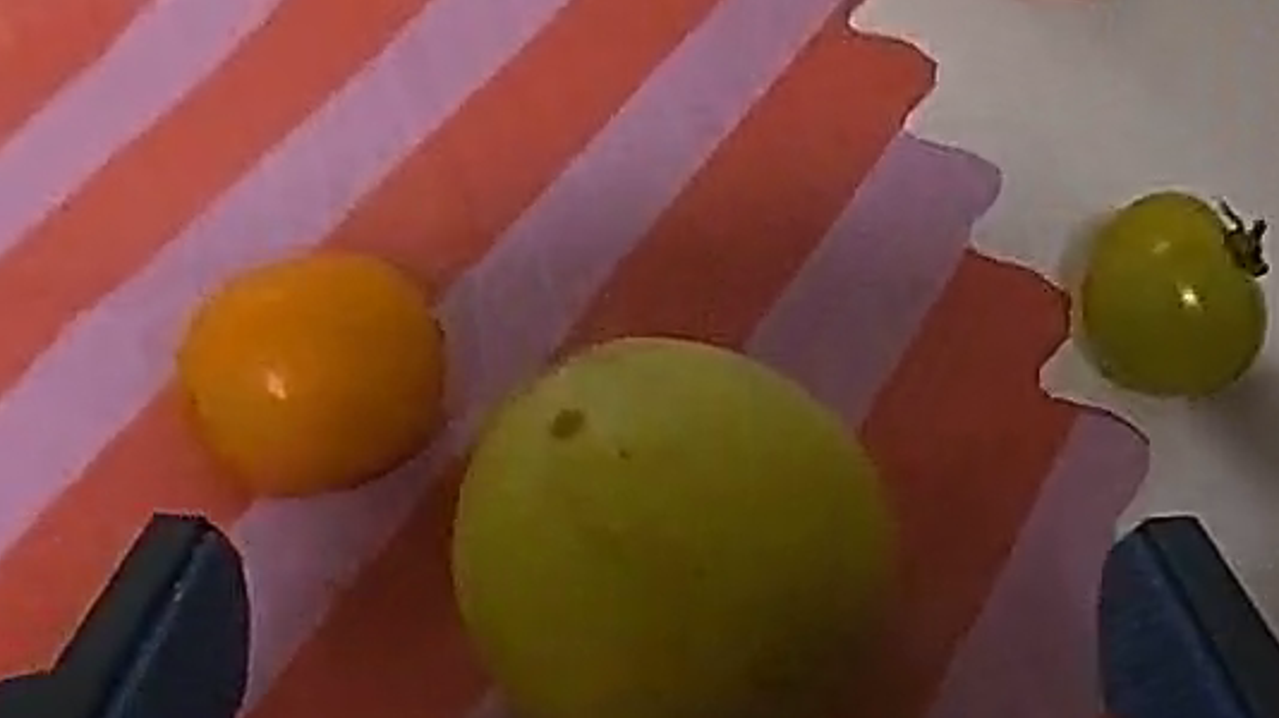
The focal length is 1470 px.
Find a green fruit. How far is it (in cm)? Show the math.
Pixel: (1174, 264)
Endpoints: (1172, 195), (1172, 393)
Size in the image = 393 - 195 = 198 px
Physical size ≈ 2.8 cm
Depth = focal length · physical size / size in the image = 1470 · 2.8 / 198 = 20.8 cm
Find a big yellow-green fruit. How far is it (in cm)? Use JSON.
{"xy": [669, 534], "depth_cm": 14.3}
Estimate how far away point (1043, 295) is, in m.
0.22
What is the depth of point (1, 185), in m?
0.23
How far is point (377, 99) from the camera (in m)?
0.25
